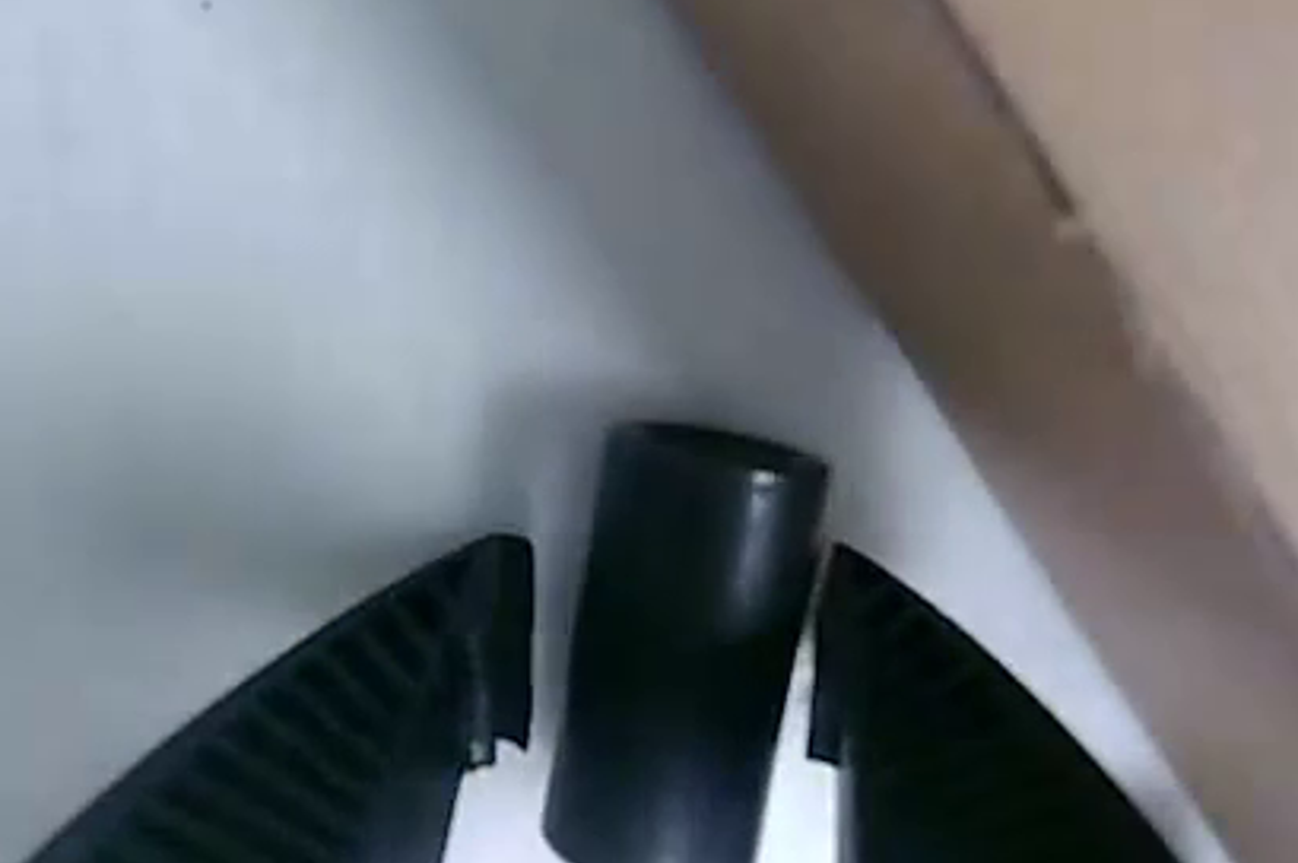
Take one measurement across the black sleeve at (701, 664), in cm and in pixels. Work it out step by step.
True size ≈ 2.0 cm
Edge pixels: (569, 641), (787, 680)
Size in the image = √((787 − 569)² + (680 − 641)²) = 221 px
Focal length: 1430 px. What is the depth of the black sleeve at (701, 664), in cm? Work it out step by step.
Distance from the camera = focal length × true size ÷ size in the image = 1430 × 2.0 ÷ 221 = 12.9 cm
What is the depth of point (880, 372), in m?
0.137
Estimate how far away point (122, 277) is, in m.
0.124
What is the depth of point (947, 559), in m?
0.141
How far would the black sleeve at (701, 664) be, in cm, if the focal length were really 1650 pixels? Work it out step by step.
Distance from the camera = focal length × true size ÷ size in the image = 1650 × 2.0 ÷ 221 = 14.9 cm
